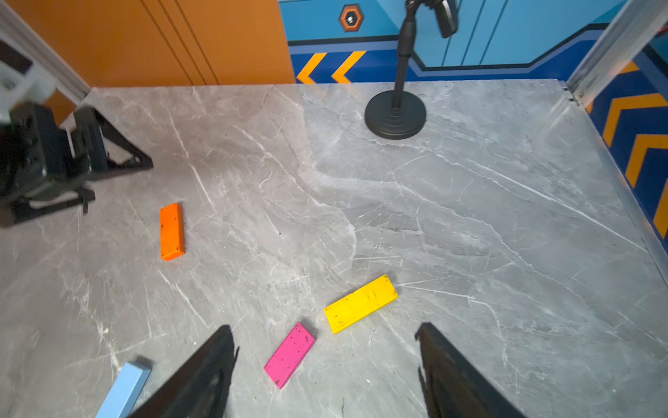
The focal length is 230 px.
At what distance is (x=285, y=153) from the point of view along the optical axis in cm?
44.3

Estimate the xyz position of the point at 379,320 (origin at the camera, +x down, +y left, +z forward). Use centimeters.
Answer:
(13.5, -6.6, 29.3)

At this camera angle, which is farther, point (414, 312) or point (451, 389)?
point (414, 312)

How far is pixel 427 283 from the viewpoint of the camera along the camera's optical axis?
0.307 m

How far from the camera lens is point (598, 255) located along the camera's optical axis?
0.299 m

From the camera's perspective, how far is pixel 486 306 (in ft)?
0.940

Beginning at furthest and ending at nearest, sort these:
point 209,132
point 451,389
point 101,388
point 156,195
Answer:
point 209,132
point 156,195
point 101,388
point 451,389

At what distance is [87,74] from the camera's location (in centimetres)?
61.6

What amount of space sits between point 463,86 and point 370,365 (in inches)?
19.61

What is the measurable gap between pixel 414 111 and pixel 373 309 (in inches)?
13.25

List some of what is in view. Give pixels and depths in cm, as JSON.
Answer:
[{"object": "pink block", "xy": [290, 355], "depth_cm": 27.4}, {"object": "yellow block", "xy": [361, 303], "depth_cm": 29.0}, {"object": "round black stand", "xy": [395, 114], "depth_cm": 43.8}]

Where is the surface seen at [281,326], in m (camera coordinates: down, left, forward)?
(0.147, 0.059, 0.303)

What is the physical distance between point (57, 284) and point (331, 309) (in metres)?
0.436

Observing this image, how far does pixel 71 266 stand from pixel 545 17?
2.914 ft

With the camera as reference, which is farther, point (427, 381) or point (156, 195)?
point (156, 195)

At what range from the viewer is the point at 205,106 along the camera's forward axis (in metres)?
0.541

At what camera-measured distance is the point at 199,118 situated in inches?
20.53

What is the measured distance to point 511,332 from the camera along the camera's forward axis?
0.889ft
